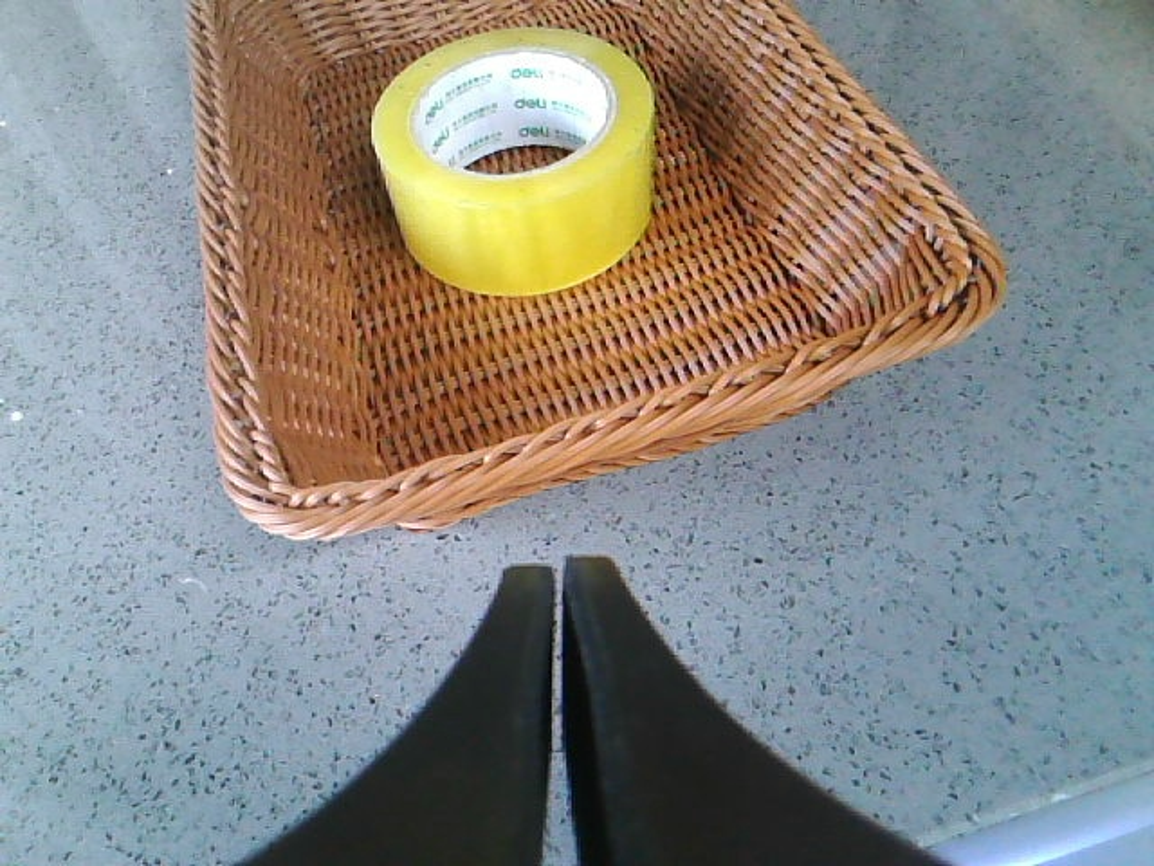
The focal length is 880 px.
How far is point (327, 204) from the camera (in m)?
0.391
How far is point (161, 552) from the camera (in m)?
0.312
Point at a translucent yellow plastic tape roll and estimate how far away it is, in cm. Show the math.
Pixel: (531, 233)
Edge pixels: (381, 162), (651, 162)
Apparent size = 651 - 381 = 270 px
Real size ≈ 10.3 cm
Depth = focal length * real size / apparent size = 880 * 10.3 / 270 = 33.6 cm
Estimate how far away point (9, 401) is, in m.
0.358
